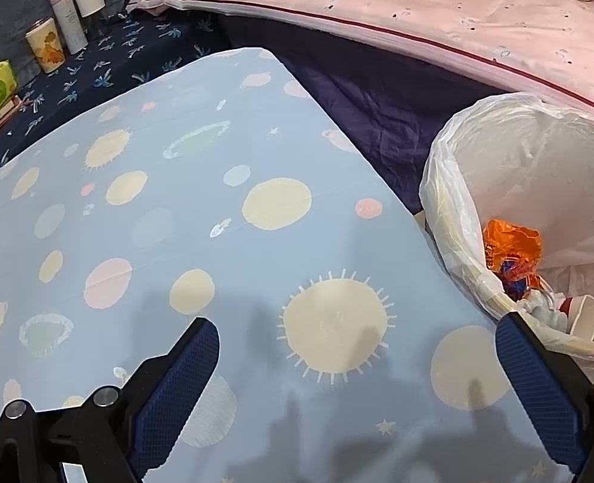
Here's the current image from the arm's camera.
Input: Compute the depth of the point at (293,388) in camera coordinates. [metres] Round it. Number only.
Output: 0.20
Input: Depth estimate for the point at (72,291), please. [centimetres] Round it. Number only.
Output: 27
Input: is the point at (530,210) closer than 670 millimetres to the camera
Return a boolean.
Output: true
